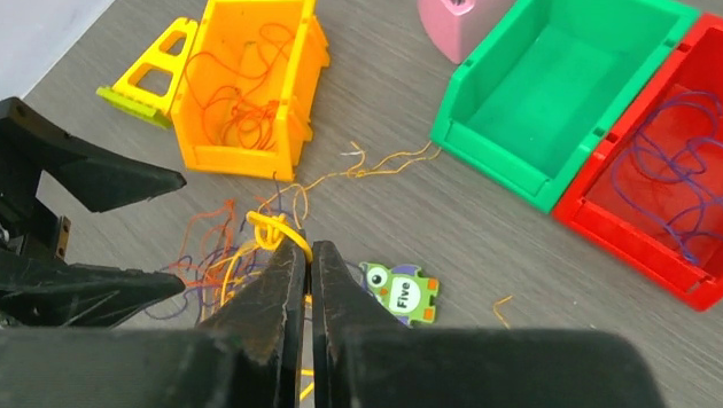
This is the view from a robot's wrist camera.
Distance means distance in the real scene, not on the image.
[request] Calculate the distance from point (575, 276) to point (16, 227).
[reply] 41 centimeters.
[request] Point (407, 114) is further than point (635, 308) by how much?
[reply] 9 centimeters.
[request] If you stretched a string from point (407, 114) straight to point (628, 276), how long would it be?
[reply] 24 centimeters.
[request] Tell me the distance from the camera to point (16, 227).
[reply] 29 centimeters.
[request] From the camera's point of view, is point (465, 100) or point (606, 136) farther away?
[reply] Point (465, 100).
